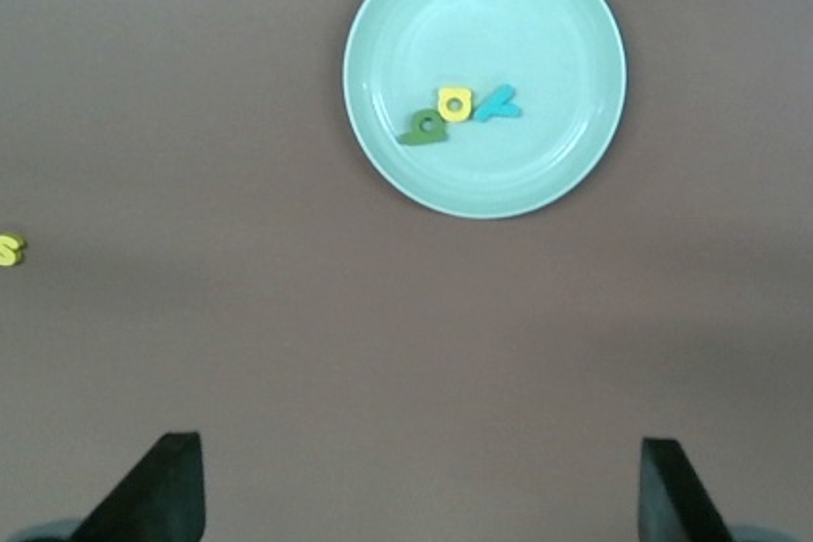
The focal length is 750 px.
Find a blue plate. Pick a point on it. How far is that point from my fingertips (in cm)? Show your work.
Where the fingertips would meet: pixel (428, 454), depth ≈ 16.4 cm
Blue plate: pixel (483, 12), depth ≈ 53.2 cm
Forward = object depth − fingertip depth = 53.2 − 16.4 = 36.8 cm
Right of the fingertips ≈ 1.5 cm
Down from the fingertips ≈ -18.2 cm
Total distance = √(forward² + right² + down²) = √(36.8² + 1.5² + (-18.2)²) = 41.1 cm
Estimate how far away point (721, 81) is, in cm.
54.2
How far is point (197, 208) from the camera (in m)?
0.573
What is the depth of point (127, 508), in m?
0.117
